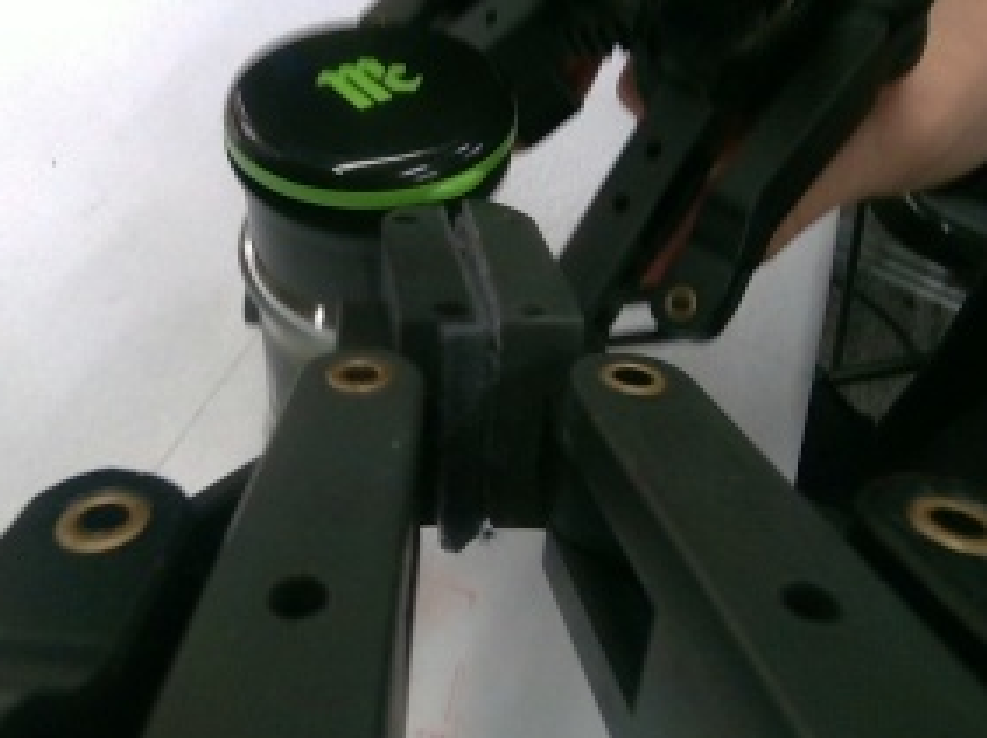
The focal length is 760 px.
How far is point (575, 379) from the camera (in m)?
0.079
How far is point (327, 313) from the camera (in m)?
0.124
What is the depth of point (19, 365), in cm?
25.9
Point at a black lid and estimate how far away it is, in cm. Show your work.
Pixel: (369, 110)
Endpoints: (229, 118), (512, 118)
Apparent size = 512 - 229 = 283 px
True size: about 4.1 cm
Distance from the camera = focal length * true size / apparent size = 760 * 4.1 / 283 = 11.0 cm
